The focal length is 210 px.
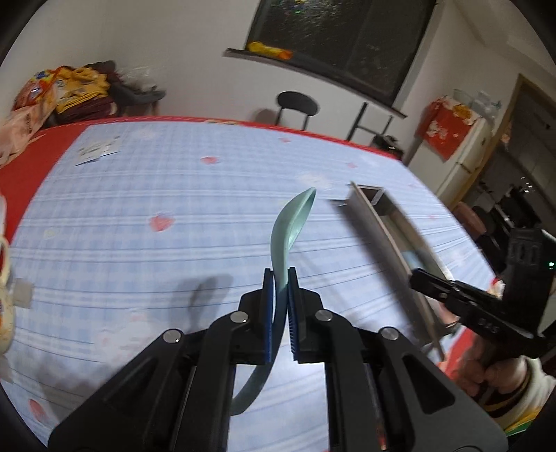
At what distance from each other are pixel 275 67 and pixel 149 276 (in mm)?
1269

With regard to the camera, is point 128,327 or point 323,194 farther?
point 323,194

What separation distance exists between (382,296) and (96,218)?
0.367 m

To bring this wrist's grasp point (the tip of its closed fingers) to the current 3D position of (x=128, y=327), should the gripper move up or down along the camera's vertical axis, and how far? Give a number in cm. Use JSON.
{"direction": "down", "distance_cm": 5.2}

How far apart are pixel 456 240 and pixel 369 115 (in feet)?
4.460

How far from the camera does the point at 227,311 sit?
0.176 m

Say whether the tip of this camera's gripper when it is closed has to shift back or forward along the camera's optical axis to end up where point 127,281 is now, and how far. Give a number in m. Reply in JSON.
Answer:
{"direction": "forward", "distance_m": 0.028}

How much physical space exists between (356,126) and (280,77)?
73.7cm

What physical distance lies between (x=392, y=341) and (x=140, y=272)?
0.671ft

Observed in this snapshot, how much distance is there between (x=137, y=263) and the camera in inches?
6.90

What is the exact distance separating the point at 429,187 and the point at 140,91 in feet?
7.275

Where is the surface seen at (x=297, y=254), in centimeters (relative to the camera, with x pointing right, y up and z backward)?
(2.4, -3.7, -25.0)

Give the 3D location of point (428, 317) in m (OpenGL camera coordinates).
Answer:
(0.193, -0.121, -0.205)

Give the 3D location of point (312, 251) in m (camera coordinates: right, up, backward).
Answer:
(0.042, -0.035, -0.261)

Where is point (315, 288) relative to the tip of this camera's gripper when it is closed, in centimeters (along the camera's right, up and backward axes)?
(4.1, -3.6, -9.1)

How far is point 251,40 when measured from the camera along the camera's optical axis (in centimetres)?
86.1

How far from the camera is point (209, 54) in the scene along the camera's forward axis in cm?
83.0

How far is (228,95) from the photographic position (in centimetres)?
104.8

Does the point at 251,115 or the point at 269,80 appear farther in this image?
the point at 251,115

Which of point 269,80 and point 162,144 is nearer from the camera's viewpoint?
point 162,144

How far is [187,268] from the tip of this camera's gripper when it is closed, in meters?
0.108

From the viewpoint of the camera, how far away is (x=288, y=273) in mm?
114

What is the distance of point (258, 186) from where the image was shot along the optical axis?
0.324 meters

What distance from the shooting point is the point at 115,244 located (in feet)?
0.583

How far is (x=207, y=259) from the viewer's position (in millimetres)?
208

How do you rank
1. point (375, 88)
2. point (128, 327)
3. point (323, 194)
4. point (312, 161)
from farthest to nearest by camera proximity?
point (375, 88) > point (312, 161) > point (323, 194) > point (128, 327)

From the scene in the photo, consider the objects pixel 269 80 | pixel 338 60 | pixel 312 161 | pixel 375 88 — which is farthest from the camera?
pixel 375 88
